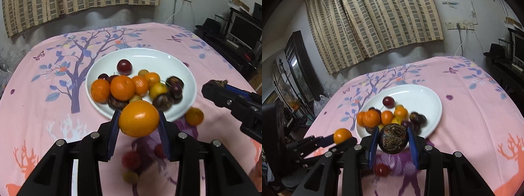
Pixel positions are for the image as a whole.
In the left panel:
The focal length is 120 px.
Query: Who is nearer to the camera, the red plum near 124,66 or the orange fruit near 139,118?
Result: orange fruit
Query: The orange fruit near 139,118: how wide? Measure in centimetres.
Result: 3.5
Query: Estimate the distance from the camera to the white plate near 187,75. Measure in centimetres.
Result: 28.3
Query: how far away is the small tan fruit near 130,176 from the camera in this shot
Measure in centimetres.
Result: 13.2
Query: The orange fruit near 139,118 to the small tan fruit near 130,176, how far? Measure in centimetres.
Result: 11.2
